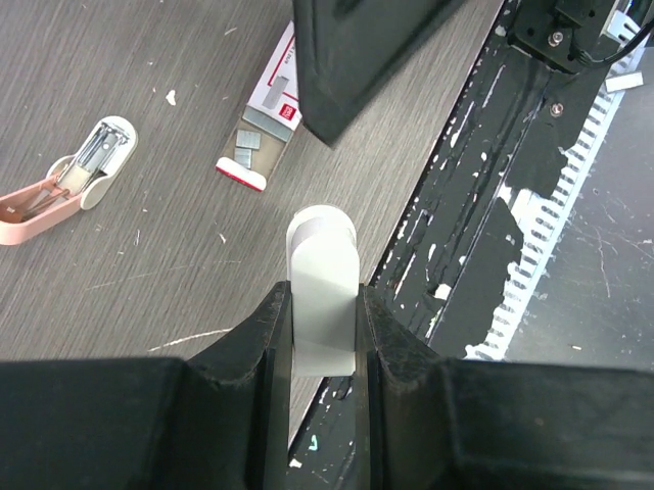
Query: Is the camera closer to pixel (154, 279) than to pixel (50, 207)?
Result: Nope
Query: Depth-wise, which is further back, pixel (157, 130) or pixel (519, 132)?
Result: Pixel (519, 132), by depth.
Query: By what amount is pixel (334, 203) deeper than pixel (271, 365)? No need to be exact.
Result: Just about 22 cm.
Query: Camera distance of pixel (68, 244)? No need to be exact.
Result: 28 cm.
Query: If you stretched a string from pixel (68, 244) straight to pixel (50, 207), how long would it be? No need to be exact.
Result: 5 cm or so.
